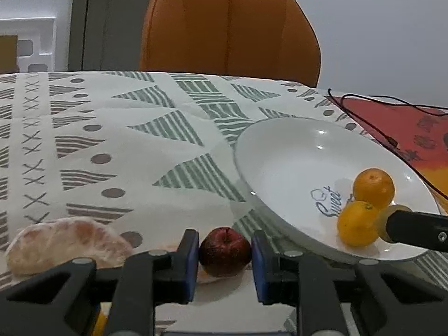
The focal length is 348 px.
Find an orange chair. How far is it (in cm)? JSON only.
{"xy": [231, 27], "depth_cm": 78.6}
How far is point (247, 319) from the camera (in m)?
0.197
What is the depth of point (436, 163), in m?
0.481
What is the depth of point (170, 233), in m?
0.242
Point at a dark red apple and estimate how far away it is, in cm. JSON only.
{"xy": [226, 249], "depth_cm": 13.6}
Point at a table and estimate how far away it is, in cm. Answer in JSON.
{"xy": [44, 143], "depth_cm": 28.9}
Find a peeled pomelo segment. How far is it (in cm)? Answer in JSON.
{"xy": [69, 248], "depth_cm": 19.6}
